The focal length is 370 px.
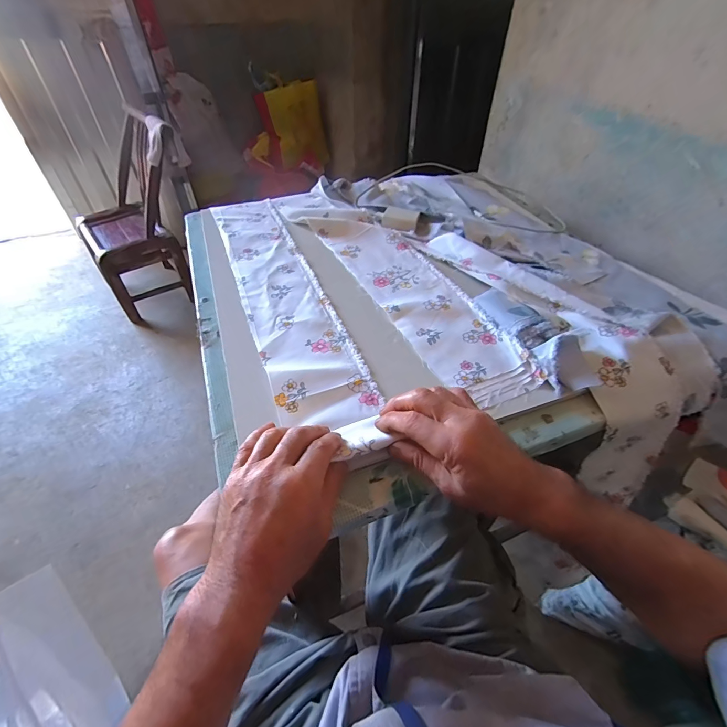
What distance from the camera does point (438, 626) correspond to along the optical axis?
436mm

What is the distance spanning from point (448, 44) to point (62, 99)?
1589 millimetres

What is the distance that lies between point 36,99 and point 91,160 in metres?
0.23

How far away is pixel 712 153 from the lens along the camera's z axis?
0.59 meters

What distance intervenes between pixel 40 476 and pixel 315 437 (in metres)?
1.11

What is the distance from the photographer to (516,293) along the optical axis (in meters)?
0.50

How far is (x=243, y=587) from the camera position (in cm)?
24.2

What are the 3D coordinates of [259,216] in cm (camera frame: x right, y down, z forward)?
(-19.1, -27.0, 68.7)

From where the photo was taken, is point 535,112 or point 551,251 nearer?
point 551,251

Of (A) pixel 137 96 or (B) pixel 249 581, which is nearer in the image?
(B) pixel 249 581

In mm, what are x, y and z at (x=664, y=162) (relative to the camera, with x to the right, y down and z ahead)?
(529, -352, 655)

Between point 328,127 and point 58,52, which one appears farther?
point 328,127

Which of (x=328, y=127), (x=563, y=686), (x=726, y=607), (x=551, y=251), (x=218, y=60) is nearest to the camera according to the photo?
(x=726, y=607)

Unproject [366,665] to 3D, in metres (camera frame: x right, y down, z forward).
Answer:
(0.003, 0.307, 0.379)

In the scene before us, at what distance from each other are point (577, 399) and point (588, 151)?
0.64 m

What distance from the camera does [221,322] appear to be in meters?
0.48

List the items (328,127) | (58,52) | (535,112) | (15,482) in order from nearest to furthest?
(535,112) → (15,482) → (58,52) → (328,127)

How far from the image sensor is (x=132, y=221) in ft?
4.77

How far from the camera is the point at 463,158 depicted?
196.3 cm

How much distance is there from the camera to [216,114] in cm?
165.6

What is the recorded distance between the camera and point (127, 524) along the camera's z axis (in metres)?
0.93

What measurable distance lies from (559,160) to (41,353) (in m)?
1.70

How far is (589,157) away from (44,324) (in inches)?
71.43
